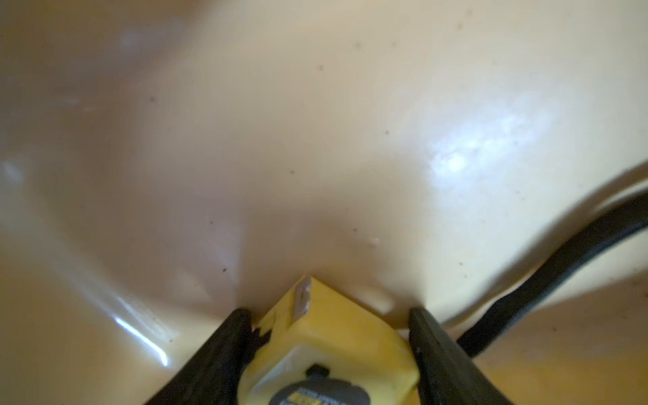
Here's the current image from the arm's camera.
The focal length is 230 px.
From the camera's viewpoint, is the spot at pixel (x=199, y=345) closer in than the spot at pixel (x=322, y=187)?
No.
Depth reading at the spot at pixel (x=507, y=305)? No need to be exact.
3 in.
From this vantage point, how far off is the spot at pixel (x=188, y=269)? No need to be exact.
3 in.
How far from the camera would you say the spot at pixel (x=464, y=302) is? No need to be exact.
4 in.
